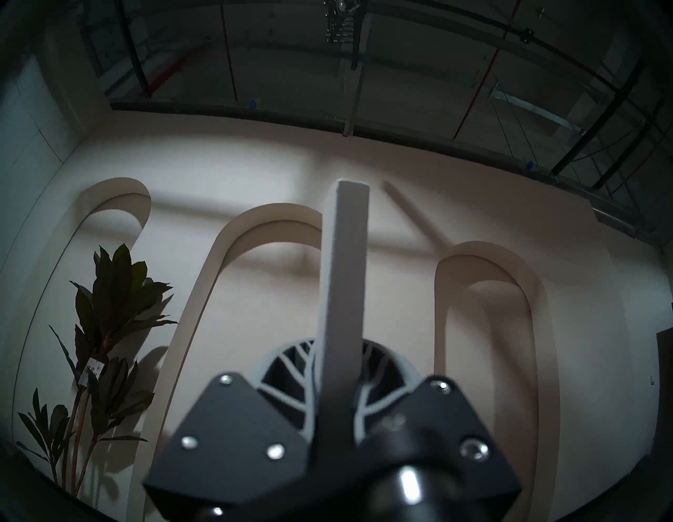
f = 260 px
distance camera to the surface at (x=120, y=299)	3.2 feet
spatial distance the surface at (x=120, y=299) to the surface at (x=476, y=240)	6.4 feet
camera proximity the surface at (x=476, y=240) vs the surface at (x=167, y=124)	the surface at (x=476, y=240)
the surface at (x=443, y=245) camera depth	5.1 feet
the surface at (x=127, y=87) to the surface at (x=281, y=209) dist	10.4 feet
